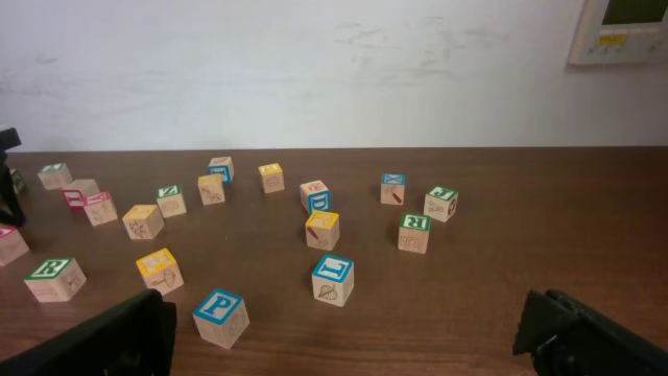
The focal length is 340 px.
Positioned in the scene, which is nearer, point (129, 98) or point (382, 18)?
point (382, 18)

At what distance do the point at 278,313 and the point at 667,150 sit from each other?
0.718m

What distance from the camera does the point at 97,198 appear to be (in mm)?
446

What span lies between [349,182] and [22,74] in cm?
62.8

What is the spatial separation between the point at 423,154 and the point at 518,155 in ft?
0.544

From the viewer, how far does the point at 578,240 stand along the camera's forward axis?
384mm

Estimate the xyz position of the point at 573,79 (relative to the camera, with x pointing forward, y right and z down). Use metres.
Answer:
(0.564, 0.408, -0.180)

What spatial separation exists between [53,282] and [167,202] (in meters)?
0.154

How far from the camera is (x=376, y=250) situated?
380 millimetres

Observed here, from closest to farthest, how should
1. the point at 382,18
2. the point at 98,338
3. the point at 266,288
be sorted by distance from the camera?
the point at 98,338, the point at 266,288, the point at 382,18

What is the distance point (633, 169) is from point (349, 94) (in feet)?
1.552

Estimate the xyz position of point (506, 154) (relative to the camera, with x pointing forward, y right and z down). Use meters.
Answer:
(0.601, 0.314, -0.058)

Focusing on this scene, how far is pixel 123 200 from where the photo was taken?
1.656 ft

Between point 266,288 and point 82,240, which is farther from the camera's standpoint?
point 82,240

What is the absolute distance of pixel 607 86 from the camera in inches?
22.31

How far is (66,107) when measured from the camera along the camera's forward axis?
0.639 meters

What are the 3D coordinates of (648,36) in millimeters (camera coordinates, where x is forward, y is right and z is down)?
(511, 482, -229)

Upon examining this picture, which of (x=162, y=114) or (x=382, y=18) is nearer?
(x=382, y=18)

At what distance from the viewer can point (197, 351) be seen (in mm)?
275

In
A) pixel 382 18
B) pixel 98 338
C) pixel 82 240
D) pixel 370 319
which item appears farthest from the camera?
pixel 382 18

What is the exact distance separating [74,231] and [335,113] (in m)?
0.432

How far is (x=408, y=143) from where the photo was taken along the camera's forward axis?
0.641 meters

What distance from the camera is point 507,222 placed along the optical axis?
1.368 ft
